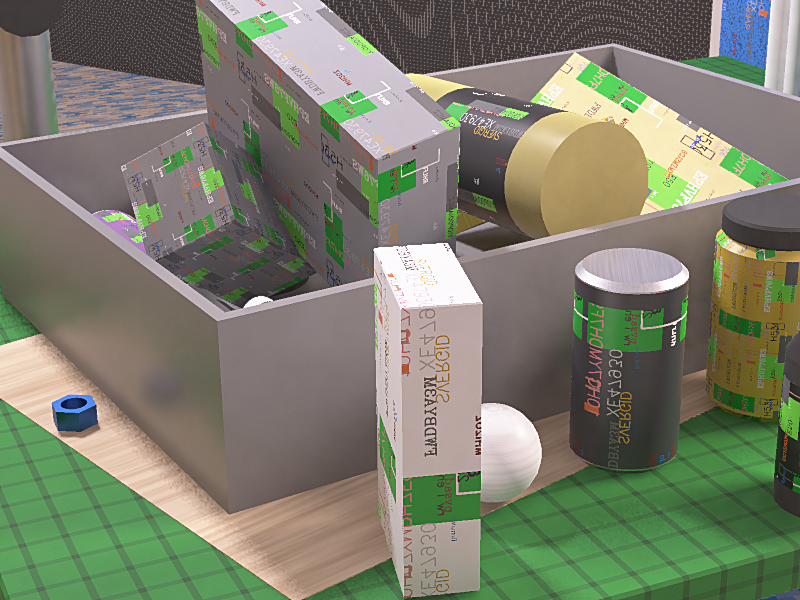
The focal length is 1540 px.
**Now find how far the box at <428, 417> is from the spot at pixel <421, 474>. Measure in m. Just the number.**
0.032

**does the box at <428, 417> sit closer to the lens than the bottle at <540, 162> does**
yes

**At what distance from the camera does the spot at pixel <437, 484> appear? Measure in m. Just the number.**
0.773

